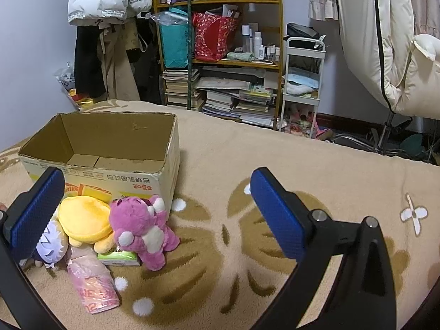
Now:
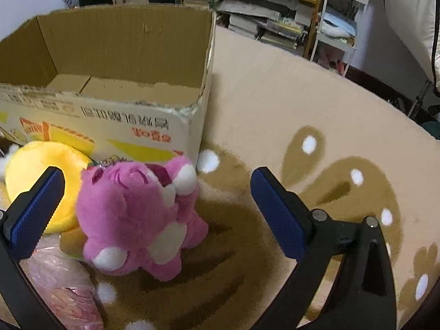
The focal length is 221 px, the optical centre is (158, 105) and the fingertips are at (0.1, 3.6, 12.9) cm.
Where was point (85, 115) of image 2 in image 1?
[108, 179]
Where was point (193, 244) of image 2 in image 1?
[171, 248]
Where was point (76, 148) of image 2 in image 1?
[99, 199]
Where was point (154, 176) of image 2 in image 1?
[143, 201]
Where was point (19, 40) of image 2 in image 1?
[50, 130]
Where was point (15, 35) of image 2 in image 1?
[47, 127]
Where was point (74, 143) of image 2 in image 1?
[98, 196]
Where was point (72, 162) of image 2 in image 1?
[98, 206]
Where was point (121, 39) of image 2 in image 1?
[120, 133]
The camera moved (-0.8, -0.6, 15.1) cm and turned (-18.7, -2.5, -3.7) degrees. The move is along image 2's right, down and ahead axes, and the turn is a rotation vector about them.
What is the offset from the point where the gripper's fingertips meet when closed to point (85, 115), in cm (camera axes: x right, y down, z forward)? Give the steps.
Same point in image 1: (108, 179)
Lens distortion: too large to triangulate
Depth by eye ≈ 13.6 cm
Right of the camera ≈ -4.7 cm
Down from the camera ≈ 0.6 cm
From the fingertips = (right, down, depth) - fingertips = (-4.7, 0.6, 13.6) - (0.1, 3.6, 12.9) = (-4.8, -3.0, 0.7) cm
Between the fingers? no
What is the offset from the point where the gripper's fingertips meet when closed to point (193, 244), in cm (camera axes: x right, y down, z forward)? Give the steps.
Same point in image 1: (171, 248)
Lens distortion: too large to triangulate
Depth by eye ≈ 14.4 cm
Right of the camera ≈ 2.7 cm
Down from the camera ≈ 10.8 cm
From the fingertips = (right, down, depth) - fingertips = (2.7, 10.8, 14.4) - (0.1, 3.6, 12.9) = (2.6, 7.2, 1.5) cm
Between the fingers? no
